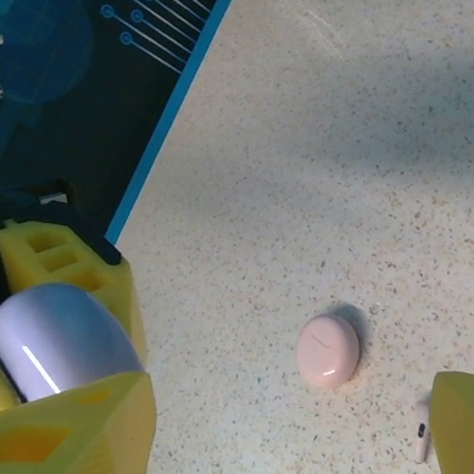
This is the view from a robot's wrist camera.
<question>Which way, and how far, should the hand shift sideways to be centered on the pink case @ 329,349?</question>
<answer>Something like 28 mm right.</answer>
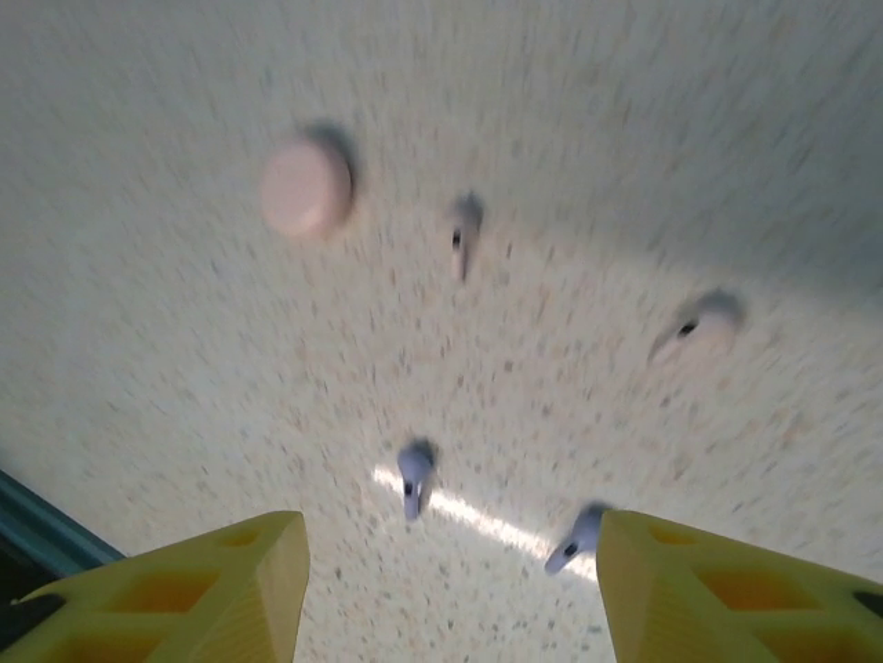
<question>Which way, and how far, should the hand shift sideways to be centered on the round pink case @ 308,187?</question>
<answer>Something like 64 mm left.</answer>
